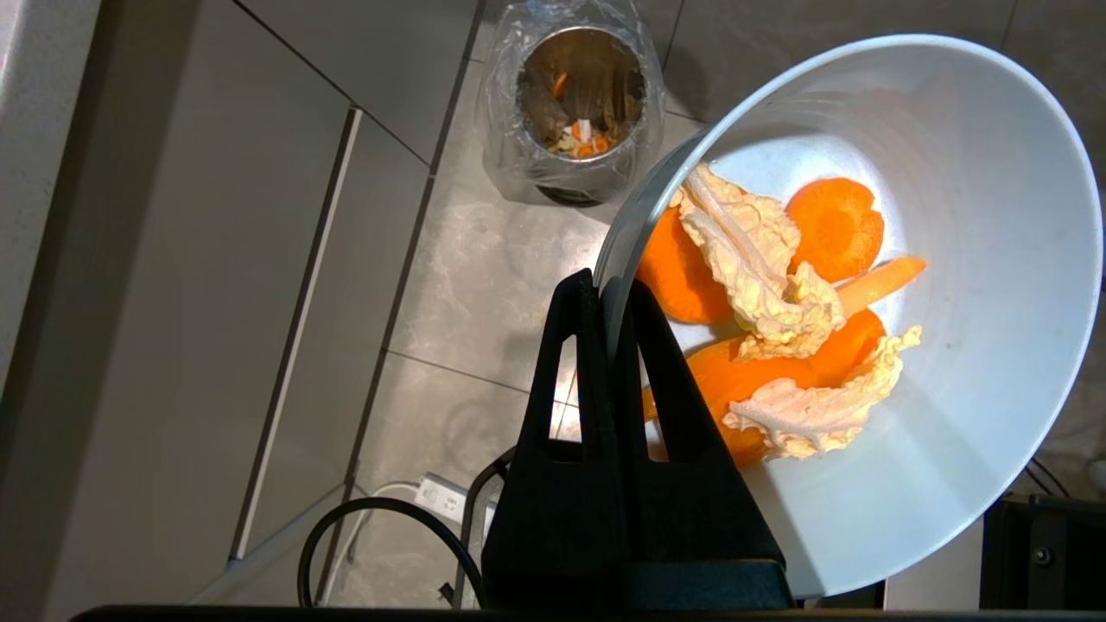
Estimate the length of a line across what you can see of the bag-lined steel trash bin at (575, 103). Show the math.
True size: about 24.8 cm
Opposite edges: (486, 103), (661, 103)
Size in the image = 661 - 486 = 175 px
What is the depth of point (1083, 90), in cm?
103.3
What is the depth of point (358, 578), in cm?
113.8
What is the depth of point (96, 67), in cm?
32.6
